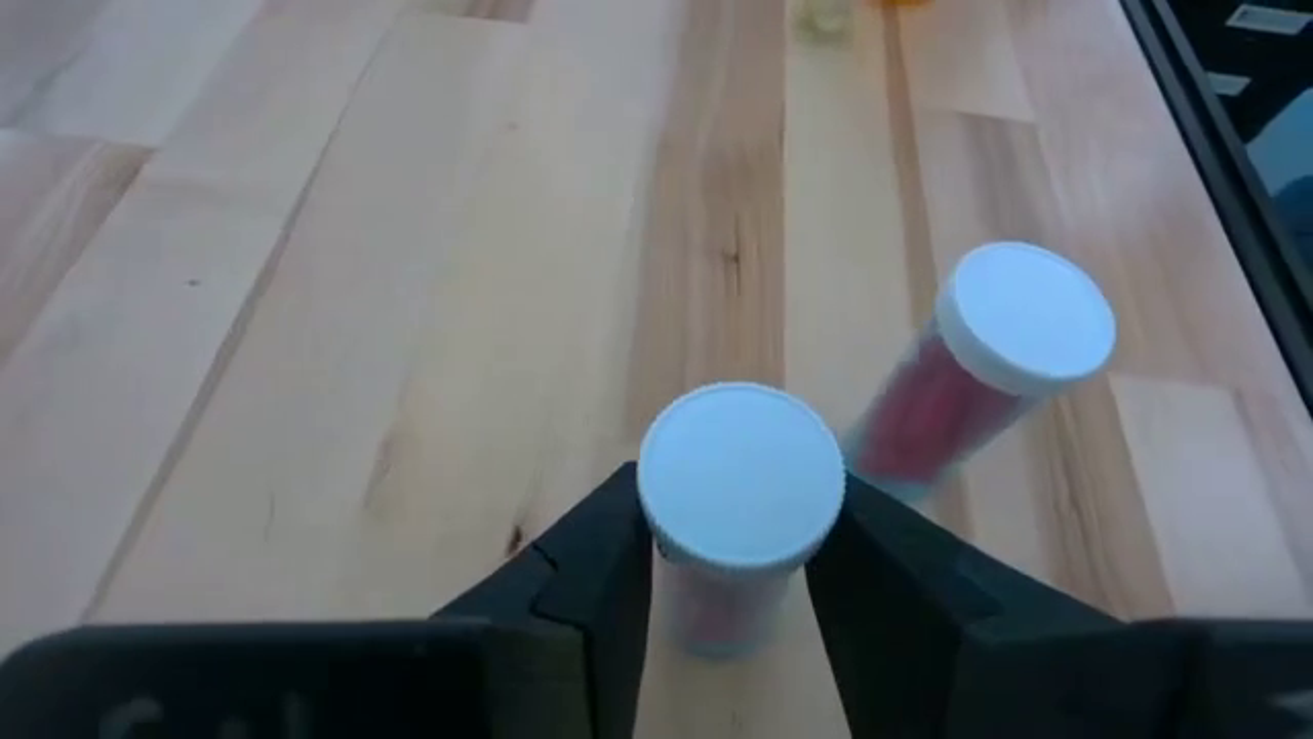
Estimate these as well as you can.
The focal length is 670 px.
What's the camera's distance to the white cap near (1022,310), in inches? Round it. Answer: 4 in.
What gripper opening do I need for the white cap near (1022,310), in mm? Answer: 25 mm.
